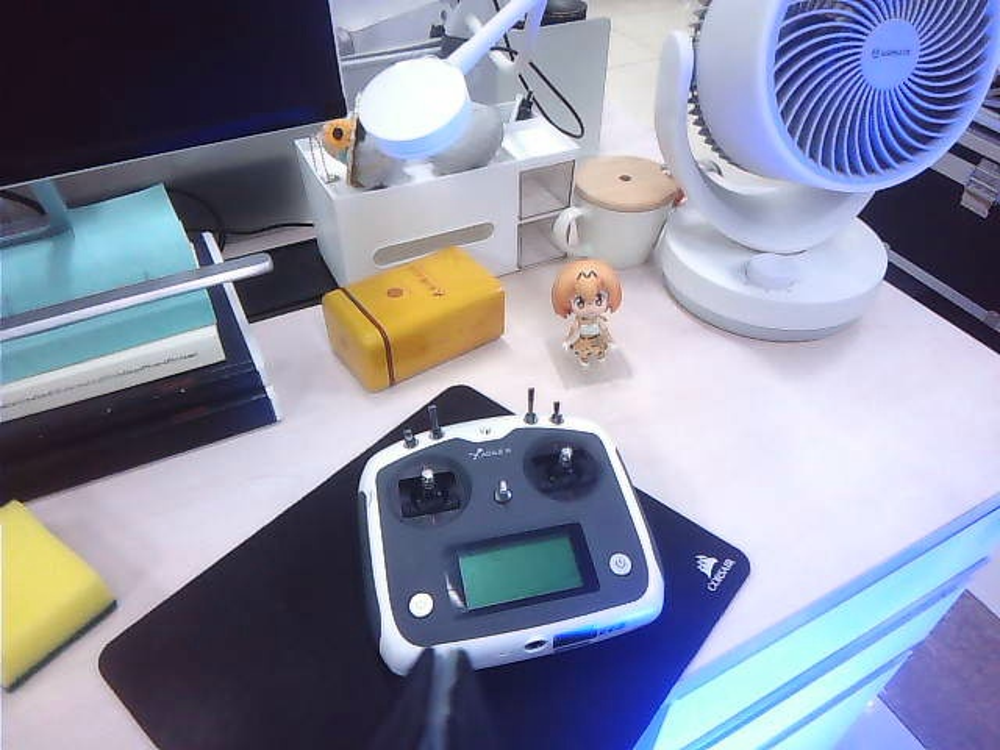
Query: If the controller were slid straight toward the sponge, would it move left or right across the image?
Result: left
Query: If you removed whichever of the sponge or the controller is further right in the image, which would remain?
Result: the sponge
